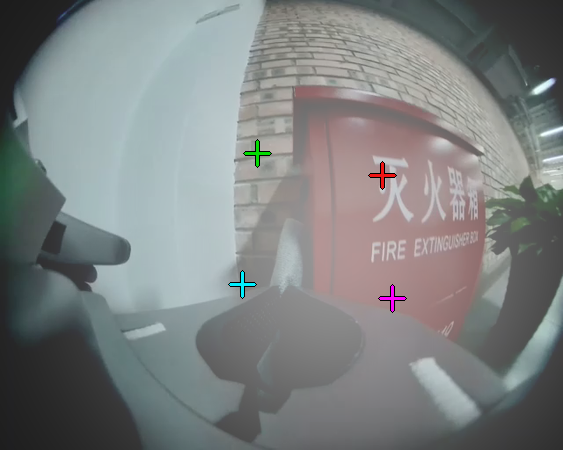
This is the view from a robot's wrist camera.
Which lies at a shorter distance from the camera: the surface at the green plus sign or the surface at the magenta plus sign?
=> surface at the magenta plus sign
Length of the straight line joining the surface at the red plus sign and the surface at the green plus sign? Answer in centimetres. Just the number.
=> 28.9
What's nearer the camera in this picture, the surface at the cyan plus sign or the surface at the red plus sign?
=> surface at the red plus sign
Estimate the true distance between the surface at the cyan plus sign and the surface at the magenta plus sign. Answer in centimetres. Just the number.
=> 32.6
